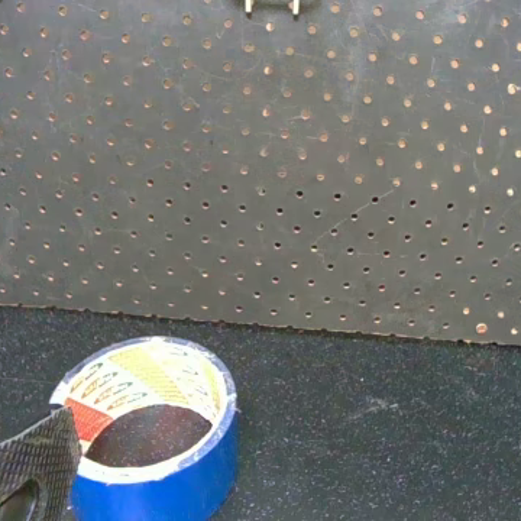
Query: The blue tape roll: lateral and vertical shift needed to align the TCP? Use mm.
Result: left: 55; down: 110
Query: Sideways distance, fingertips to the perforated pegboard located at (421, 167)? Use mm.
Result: right: 75
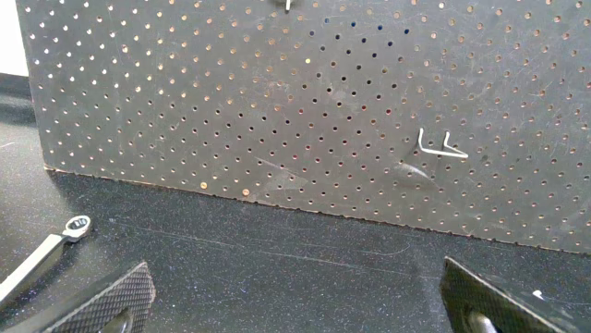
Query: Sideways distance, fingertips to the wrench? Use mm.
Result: left: 218
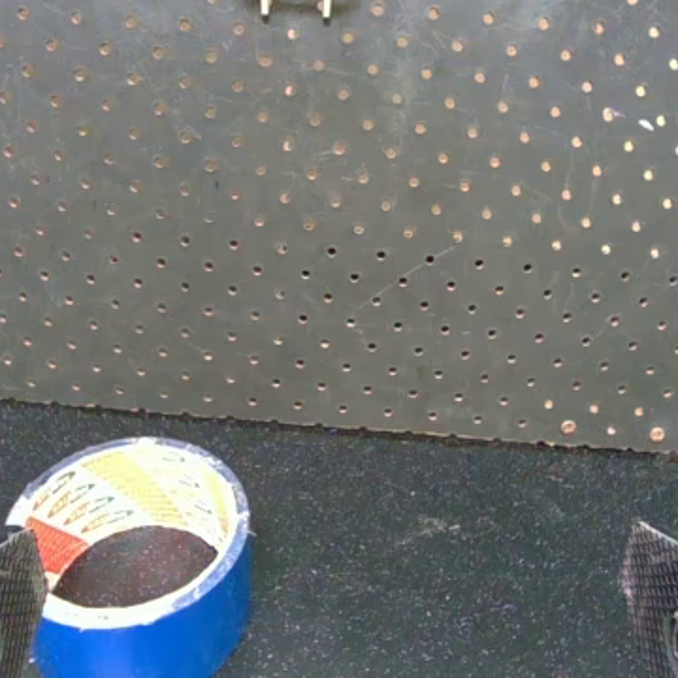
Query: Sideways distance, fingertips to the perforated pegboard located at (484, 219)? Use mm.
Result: right: 72
